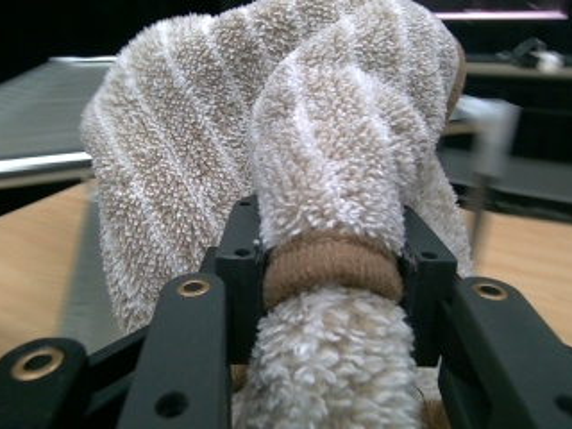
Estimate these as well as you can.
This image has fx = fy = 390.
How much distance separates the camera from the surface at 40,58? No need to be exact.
1.20 metres
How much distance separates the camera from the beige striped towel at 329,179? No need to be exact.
0.08 metres
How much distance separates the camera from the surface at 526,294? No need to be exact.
0.37 metres
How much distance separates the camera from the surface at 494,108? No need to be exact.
0.19 metres
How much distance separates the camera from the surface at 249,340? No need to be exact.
0.08 metres
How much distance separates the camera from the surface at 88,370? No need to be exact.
0.06 metres
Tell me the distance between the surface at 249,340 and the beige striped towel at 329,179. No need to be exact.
0.04 metres
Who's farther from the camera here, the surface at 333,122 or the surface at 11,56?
the surface at 11,56
